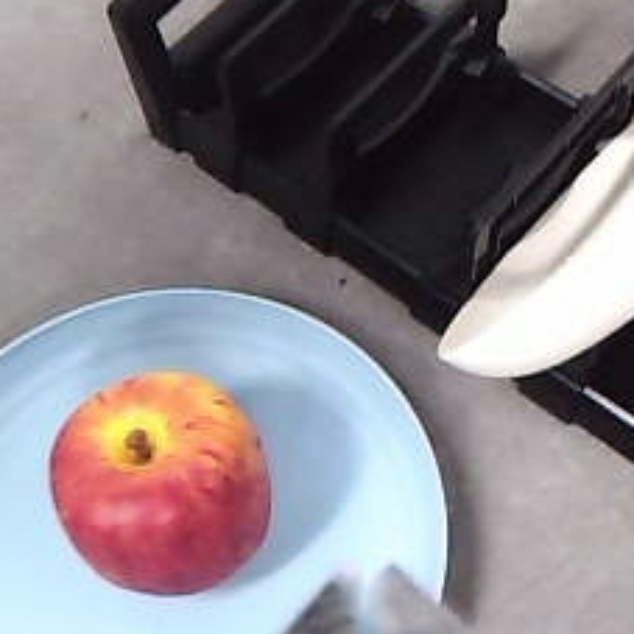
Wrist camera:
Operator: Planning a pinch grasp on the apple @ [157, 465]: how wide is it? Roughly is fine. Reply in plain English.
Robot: Width-wise, the apple @ [157, 465] comes in at 66 mm.
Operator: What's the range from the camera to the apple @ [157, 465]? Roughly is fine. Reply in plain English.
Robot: The apple @ [157, 465] is at a depth of 389 mm.
